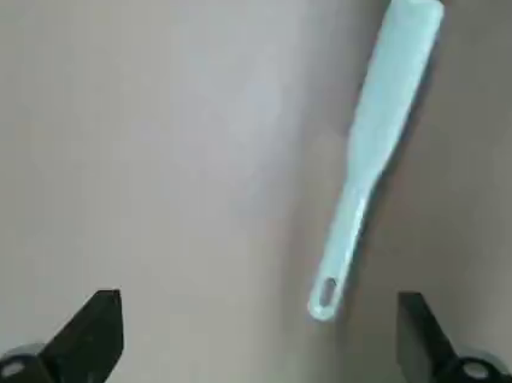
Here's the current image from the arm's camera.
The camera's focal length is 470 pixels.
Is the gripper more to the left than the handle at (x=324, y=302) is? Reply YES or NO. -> YES
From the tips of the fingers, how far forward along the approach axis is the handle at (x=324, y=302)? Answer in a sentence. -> Looking down the gripper's axis, the fingertips are behind the handle at (x=324, y=302) by 9.2 in.
